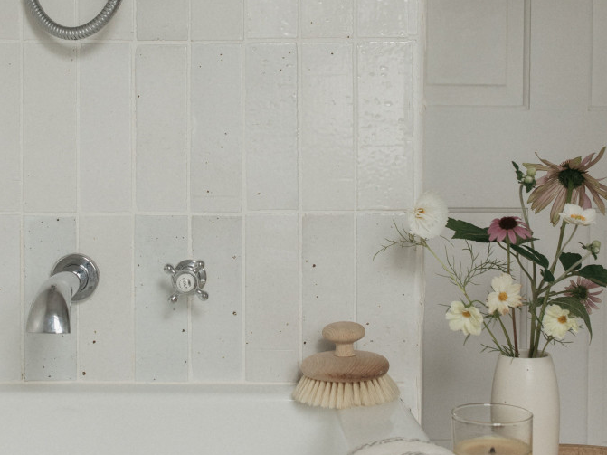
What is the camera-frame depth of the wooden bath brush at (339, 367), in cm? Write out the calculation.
Opposite edges: (292, 393), (399, 393)
Physical span across the view ≈ 13.8 cm
Span in pixels = 399 − 292 = 107 px
Focal length ≈ 840 px
Depth = focal length × physical span ÷ span in pixels = 840 × 13.8 ÷ 107 = 108.3 cm
